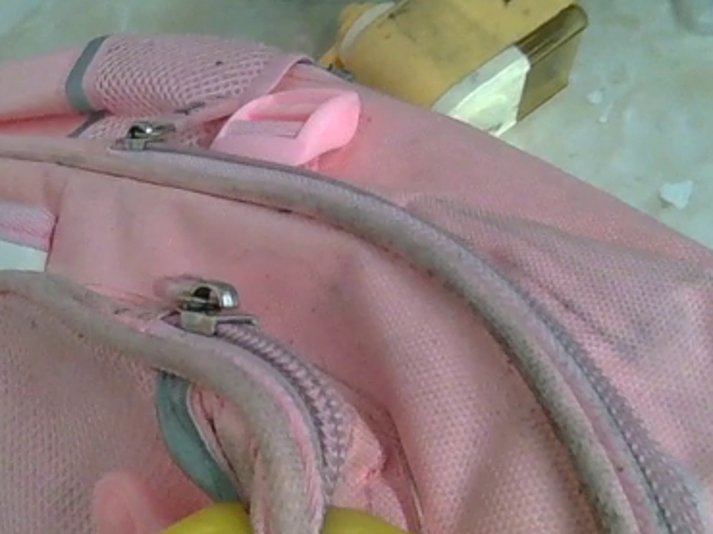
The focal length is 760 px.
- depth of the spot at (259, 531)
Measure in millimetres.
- ~83 millimetres
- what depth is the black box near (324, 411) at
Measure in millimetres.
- No black box visible
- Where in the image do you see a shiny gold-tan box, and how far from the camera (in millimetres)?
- (463, 47), 312 millimetres
